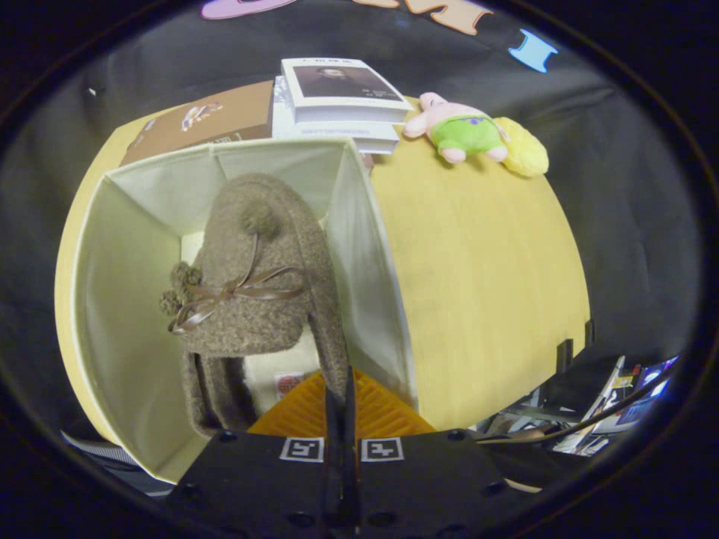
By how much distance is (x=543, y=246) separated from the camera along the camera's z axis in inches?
16.86

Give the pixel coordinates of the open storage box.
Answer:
(120, 300)

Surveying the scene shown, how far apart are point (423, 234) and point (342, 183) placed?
196 mm

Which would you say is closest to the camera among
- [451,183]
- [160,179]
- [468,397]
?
[160,179]

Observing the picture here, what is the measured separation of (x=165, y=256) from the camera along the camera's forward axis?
198 mm

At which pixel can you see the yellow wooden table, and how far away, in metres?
[482,300], 0.337 metres

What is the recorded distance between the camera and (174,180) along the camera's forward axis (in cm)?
14.1

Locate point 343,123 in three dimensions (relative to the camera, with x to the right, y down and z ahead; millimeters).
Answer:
(-18, -229, 279)

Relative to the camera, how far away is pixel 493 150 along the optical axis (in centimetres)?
35.0

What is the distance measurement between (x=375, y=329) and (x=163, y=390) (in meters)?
0.196

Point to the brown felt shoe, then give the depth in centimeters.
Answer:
[254, 284], 11.4 centimeters

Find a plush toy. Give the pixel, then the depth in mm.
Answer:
[471, 135], 338 mm

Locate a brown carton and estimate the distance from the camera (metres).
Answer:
(209, 119), 0.255 metres

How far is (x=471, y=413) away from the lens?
0.938 ft

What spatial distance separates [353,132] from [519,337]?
17.41 inches

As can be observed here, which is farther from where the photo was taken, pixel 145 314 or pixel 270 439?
pixel 145 314

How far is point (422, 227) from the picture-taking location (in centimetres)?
35.0

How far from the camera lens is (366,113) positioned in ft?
0.898

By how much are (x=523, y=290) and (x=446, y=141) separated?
1.085 ft

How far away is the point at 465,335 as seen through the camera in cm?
31.3

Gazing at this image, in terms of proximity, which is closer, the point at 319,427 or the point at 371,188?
the point at 319,427

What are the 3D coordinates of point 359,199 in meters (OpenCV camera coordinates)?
(0.001, -0.051, 0.149)
